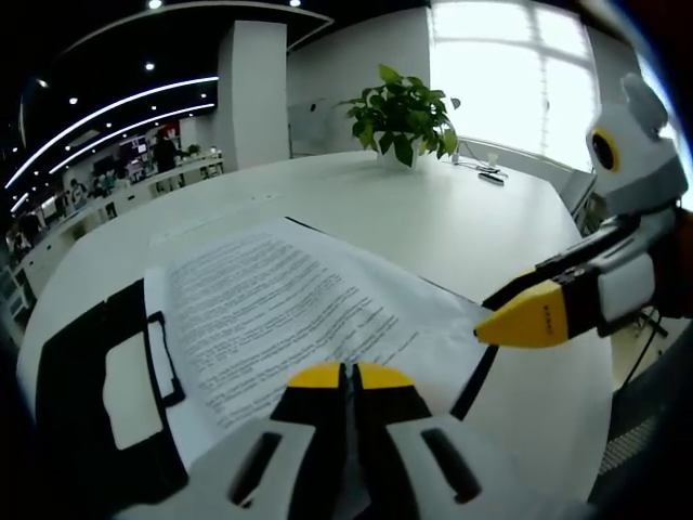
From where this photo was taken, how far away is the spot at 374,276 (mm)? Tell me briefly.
From the viewpoint of this photo, the spot at 374,276 is 186 mm away.
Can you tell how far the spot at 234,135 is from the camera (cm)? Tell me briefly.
From the lens, the spot at 234,135 is about 204.6 cm away.
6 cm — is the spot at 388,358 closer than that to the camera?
no
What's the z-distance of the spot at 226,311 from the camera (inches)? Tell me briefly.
From the viewpoint of this photo, the spot at 226,311 is 6.0 in away.
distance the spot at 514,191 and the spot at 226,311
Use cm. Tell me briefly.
Going straight from the spot at 514,191 to the spot at 226,311 covers 80.9 cm.
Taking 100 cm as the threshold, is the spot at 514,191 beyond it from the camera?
no
